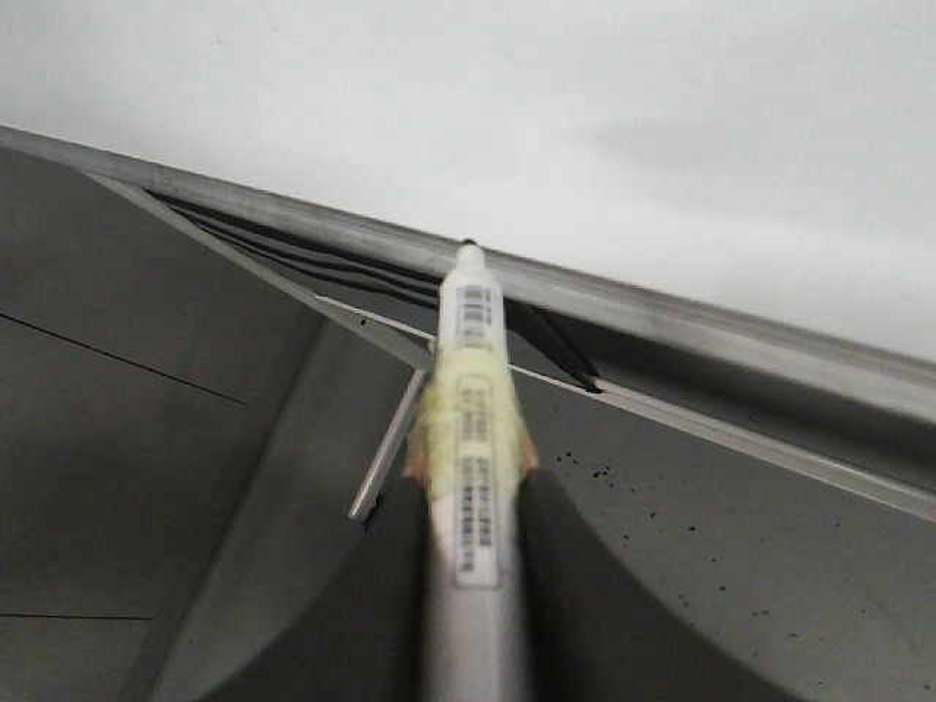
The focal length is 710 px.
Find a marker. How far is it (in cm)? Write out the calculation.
Location: (471, 380)
Endpoints: (405, 470), (528, 470)
Span in the image = 528 - 405 = 123 px
Actual span ≈ 2.0 cm
Depth = focal length × actual span / span in the image = 710 × 2.0 / 123 = 11.5 cm
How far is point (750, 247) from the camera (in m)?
0.219
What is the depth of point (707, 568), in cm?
96.2
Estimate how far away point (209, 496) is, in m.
1.312
